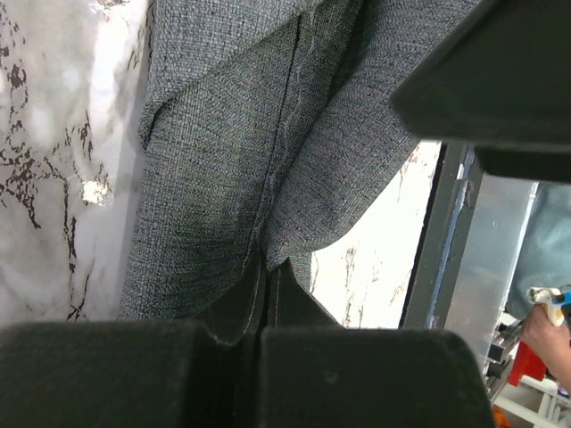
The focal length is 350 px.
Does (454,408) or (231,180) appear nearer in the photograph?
(454,408)

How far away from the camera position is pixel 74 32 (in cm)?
9.3

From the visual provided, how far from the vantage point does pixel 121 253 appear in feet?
0.38

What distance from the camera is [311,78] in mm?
143

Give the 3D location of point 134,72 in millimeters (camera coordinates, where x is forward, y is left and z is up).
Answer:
(106, 47, 45)

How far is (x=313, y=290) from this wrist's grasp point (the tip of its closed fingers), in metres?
0.06

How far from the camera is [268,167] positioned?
0.14 m

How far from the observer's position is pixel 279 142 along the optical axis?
0.468ft

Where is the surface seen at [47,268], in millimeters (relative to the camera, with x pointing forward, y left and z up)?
(100, 69, -15)

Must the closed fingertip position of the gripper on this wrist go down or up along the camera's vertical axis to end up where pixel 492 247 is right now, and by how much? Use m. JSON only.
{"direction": "down", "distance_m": 0.027}

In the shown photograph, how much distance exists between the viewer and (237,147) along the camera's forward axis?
129mm

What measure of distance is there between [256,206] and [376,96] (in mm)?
62

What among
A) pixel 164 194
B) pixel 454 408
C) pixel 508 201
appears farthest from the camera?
pixel 508 201

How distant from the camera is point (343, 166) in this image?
0.12 m

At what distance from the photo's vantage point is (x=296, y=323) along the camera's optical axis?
0.255 feet

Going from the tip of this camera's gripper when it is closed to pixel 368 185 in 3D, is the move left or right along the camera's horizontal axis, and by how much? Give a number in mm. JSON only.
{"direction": "right", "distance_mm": 33}

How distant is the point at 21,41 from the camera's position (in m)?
0.09

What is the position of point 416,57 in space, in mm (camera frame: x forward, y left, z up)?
(110, -41, 51)

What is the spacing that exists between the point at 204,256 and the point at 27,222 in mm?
55

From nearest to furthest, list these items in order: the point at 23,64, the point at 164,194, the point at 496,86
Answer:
the point at 496,86 < the point at 23,64 < the point at 164,194

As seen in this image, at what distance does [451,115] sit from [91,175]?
9.8cm

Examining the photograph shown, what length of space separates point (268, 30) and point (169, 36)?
0.03 metres

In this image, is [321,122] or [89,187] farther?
[321,122]

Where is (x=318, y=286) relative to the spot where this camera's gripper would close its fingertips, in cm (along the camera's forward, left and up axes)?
(5.8, -2.4, -2.2)

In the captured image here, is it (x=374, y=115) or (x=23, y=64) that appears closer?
(x=23, y=64)

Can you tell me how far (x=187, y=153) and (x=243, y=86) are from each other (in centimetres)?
3.3

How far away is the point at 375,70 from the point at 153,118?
7.4 centimetres
